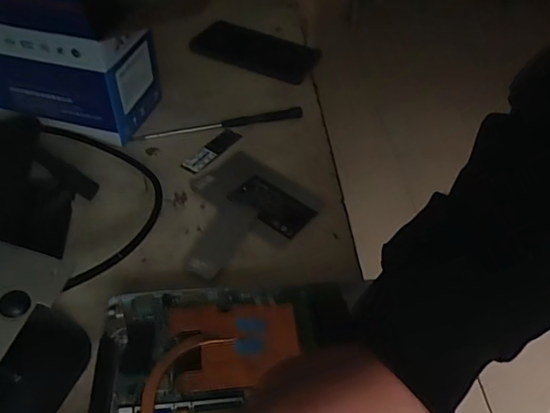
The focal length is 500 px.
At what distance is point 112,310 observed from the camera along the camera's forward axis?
362mm

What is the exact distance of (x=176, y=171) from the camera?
1.571 ft

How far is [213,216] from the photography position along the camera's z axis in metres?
0.448

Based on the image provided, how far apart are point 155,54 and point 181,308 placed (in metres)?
0.289

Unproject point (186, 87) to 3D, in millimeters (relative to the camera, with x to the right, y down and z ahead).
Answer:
(-101, -135, 569)

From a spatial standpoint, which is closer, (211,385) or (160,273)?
(211,385)

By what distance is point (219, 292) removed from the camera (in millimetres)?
373

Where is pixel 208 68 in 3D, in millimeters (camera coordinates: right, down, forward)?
(-79, -164, 598)

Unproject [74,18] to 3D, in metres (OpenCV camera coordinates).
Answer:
(-0.153, -0.144, 0.383)

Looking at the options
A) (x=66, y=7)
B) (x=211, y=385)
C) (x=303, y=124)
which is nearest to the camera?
(x=211, y=385)

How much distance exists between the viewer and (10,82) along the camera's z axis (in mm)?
451

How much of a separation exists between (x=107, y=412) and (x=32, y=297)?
0.085 metres

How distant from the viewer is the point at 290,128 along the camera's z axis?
0.546 metres

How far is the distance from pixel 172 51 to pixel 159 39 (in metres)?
0.038

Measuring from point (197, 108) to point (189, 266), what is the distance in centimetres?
21.7

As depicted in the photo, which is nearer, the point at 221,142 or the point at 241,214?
the point at 241,214

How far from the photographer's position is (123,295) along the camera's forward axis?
36.8cm

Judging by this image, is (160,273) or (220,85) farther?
(220,85)

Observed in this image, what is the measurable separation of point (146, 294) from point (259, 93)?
0.300 m

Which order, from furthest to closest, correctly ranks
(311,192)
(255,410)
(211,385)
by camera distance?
1. (311,192)
2. (211,385)
3. (255,410)

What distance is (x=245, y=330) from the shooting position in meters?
0.351

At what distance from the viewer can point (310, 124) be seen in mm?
550
